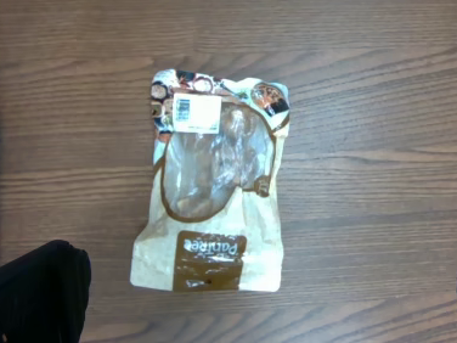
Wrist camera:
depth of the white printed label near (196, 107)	41.0 cm
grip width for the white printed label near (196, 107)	4.8 cm
